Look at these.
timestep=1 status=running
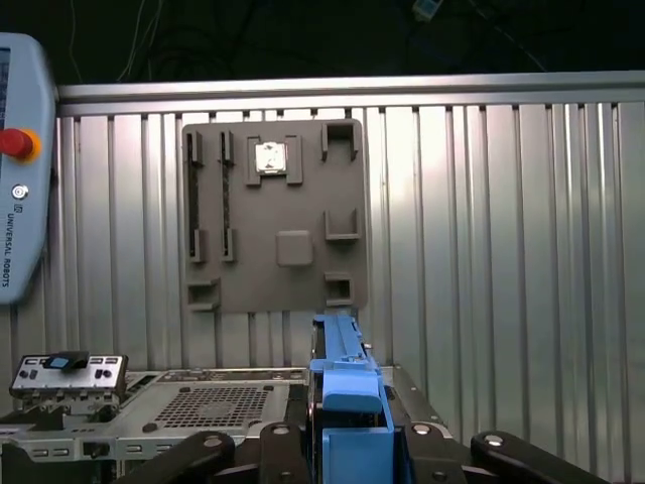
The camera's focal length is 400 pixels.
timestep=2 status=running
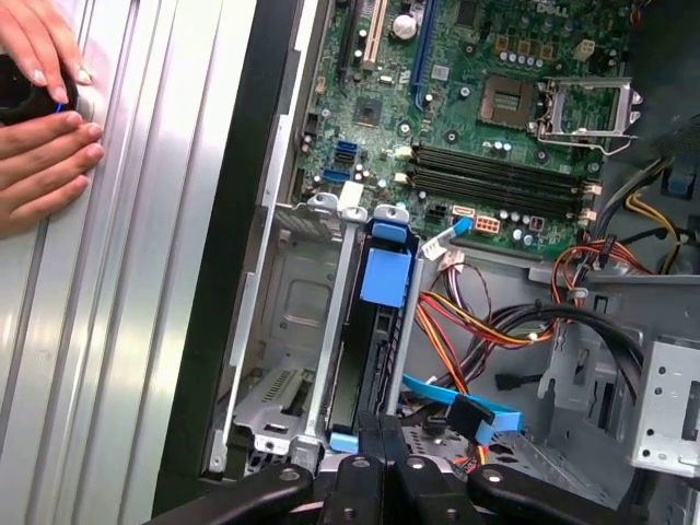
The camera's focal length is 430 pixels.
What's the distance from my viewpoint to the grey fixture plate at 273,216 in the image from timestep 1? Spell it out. forty-six centimetres
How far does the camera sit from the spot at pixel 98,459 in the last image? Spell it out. thirty-seven centimetres
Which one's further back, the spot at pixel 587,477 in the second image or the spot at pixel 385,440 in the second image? the spot at pixel 587,477 in the second image
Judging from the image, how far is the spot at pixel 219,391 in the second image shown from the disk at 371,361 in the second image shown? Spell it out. seven centimetres
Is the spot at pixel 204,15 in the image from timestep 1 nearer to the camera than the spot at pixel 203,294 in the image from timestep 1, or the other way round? the spot at pixel 203,294 in the image from timestep 1
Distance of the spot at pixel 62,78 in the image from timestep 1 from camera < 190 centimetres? yes
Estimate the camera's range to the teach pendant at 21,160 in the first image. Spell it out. forty-three centimetres
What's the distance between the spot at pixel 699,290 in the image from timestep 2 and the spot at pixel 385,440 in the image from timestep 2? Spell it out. twenty centimetres
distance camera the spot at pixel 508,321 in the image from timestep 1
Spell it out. forty-seven centimetres
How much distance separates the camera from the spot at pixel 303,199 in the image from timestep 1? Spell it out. forty-six centimetres
